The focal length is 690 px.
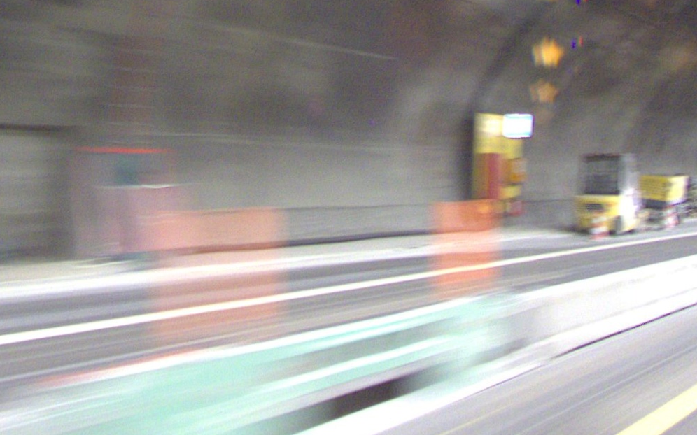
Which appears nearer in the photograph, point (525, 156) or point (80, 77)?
point (80, 77)

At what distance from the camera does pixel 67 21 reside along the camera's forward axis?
980 cm

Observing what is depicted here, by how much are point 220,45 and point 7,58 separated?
3972 millimetres

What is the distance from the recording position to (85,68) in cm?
1034

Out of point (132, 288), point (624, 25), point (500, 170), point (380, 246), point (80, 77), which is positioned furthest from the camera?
point (624, 25)

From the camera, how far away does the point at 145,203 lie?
11.5m

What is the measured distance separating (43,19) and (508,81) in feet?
45.6

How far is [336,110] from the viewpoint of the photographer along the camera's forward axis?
604 inches

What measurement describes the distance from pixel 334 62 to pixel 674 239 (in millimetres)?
9658

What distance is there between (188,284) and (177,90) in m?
4.04

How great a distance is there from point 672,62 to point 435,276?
20.1 m

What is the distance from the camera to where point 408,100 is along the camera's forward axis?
17.2 m

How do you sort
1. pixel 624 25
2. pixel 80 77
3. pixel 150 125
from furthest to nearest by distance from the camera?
pixel 624 25, pixel 150 125, pixel 80 77

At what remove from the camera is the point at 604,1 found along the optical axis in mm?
20345

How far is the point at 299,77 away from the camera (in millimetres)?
14091

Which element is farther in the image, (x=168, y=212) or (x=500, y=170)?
(x=500, y=170)

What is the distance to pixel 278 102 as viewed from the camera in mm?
13902

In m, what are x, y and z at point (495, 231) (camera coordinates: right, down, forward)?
(3.62, 0.32, 18.82)

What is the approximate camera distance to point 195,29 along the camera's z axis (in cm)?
1161

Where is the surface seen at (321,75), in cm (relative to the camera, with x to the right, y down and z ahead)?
(-58, -287, 1461)

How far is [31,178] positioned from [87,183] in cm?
89

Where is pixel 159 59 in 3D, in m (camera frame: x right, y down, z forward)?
(-3.20, -2.58, 11.36)

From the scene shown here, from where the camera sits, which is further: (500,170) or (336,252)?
(500,170)
